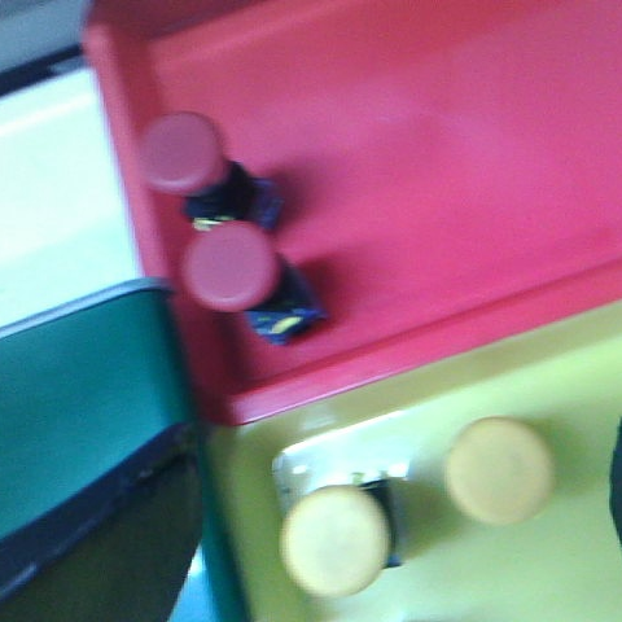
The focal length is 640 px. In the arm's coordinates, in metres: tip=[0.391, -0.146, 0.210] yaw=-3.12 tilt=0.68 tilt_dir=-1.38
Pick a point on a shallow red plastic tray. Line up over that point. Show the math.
Shallow red plastic tray: at (496, 169)
Spot straight below the gripper: (466, 484)
Error right in the picture ≈ 0.018 m
Error up in the picture ≈ 0.161 m
Picture right, in the arm's axes = (cos(yaw), sin(yaw)) = (cos(-3.12), sin(-3.12)) = (-1.000, -0.022)
Picture up, in the arm's axes = (-sin(yaw), cos(yaw)) = (0.022, -1.000)
Move = error right × picture right + error up × picture up = 0.018 × (-1.000, -0.022) + 0.161 × (0.022, -1.000) = (-0.014, -0.161) m
Target = tip + move = (0.391, -0.146) + (-0.014, -0.161) = (0.377, -0.307) m
Distance to move = √((-0.014)² + (-0.161)²) = 0.162 m
Lined up to begin with (within 0.02 m)? 0.162 ≥ 0.02, so no
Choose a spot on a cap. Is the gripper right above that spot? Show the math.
Cap: at (232, 266)
Spot straight below the gripper: (466, 484)
Error right in the picture ≈ -0.089 m
Error up in the picture ≈ 0.085 m
Picture right, in the arm's axes = (cos(yaw), sin(yaw)) = (cos(-3.12), sin(-3.12)) = (-1.000, -0.022)
Picture up, in the arm's axes = (-sin(yaw), cos(yaw)) = (0.022, -1.000)
Move = error right × picture right + error up × picture up = -0.089 × (-1.000, -0.022) + 0.085 × (0.022, -1.000) = (0.091, -0.083) m
Target = tip + move = (0.391, -0.146) + (0.091, -0.083) = (0.482, -0.229) m
Distance to move = √(0.091² + (-0.083)²) = 0.123 m
Lined up (within 0.02 m)? 0.123 ≥ 0.02, so no
